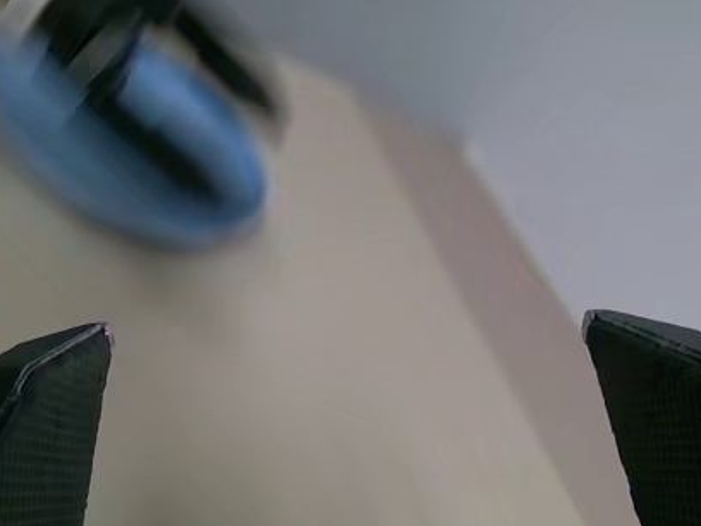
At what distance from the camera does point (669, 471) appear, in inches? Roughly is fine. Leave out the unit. 3
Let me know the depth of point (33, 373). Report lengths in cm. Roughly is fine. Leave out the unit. 7
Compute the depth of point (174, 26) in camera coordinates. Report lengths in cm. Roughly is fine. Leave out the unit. 29
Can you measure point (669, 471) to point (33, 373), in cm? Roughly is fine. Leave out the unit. 8
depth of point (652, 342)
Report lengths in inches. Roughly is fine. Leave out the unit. 3
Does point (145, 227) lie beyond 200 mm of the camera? Yes
